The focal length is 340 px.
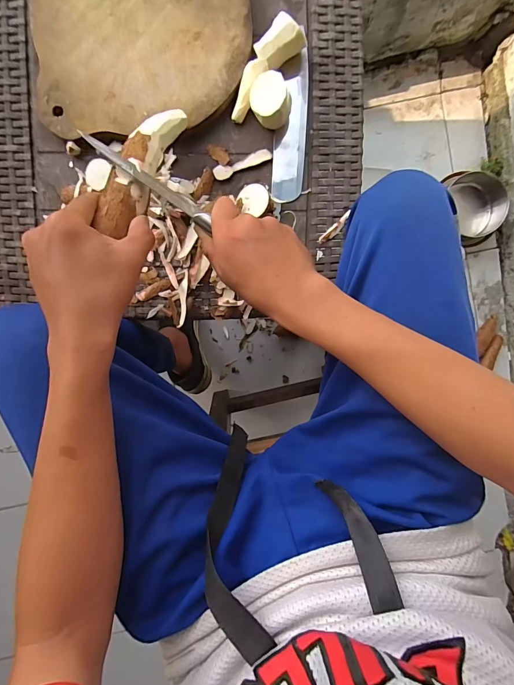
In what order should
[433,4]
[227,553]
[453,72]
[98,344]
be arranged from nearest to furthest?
[98,344], [227,553], [433,4], [453,72]

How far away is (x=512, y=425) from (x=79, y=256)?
314 millimetres

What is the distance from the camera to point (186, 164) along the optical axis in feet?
1.32

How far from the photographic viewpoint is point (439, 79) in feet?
2.64

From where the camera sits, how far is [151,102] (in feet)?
1.24

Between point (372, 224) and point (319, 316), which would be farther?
point (372, 224)

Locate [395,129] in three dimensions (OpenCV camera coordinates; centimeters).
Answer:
(34.0, -52.1, 82.2)

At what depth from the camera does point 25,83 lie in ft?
1.27

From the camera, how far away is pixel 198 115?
381 mm

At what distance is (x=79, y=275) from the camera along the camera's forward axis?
9.28 inches

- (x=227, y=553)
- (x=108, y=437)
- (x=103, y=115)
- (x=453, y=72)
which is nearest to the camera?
(x=108, y=437)

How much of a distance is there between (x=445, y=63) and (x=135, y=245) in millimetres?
952

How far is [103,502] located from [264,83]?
0.42 meters

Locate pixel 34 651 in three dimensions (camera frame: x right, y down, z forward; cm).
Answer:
(-14.9, 20.7, 23.0)

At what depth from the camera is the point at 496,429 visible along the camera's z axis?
0.740 ft

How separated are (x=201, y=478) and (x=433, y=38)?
3.297ft

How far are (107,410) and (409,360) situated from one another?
23.7 cm

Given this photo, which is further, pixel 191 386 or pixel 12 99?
pixel 191 386

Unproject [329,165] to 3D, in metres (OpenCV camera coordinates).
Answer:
(0.088, -0.213, 0.406)

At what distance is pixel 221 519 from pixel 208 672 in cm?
11.3

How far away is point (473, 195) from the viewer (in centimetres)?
80.7

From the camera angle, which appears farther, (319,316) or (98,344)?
(319,316)

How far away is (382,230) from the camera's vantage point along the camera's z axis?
1.037 ft
